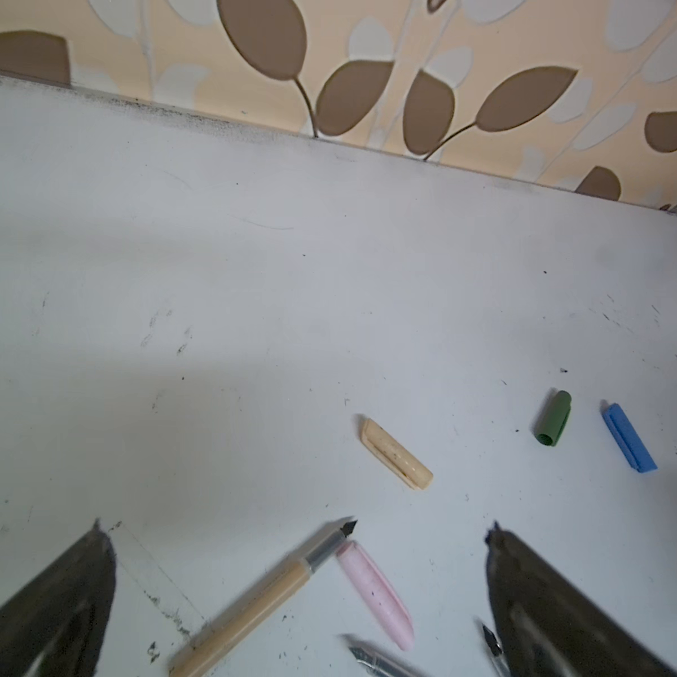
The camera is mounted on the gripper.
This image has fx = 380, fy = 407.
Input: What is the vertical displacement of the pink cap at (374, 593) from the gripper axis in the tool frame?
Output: 138 mm down in the wrist view.
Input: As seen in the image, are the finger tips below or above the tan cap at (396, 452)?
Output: In the image, the finger tips are below the tan cap at (396, 452).
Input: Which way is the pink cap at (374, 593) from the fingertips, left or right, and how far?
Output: Estimate: 44 mm to the right.
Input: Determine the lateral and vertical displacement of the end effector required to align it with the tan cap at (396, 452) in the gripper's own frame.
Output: The in-plane displacement from the gripper axis to the tan cap at (396, 452) amounts to 70 mm to the right and 99 mm down.
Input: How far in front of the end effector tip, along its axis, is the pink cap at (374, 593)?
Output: 74 mm ahead.
